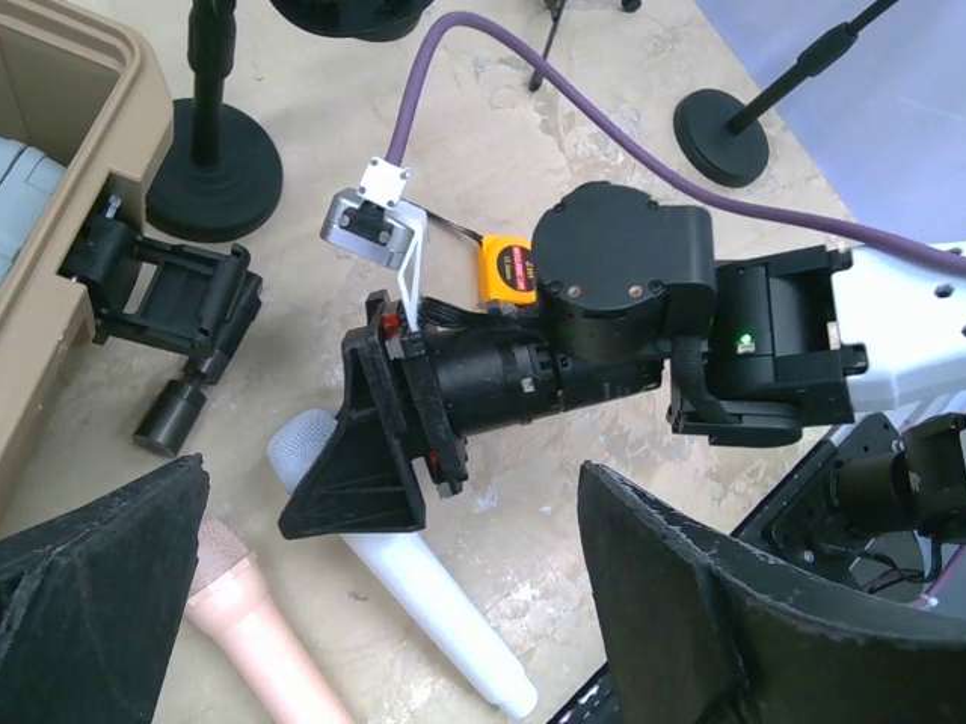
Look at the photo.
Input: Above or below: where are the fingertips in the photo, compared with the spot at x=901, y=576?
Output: Above.
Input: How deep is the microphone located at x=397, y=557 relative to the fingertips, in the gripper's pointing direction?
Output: 81 mm.
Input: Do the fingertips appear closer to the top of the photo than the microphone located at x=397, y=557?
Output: Yes.
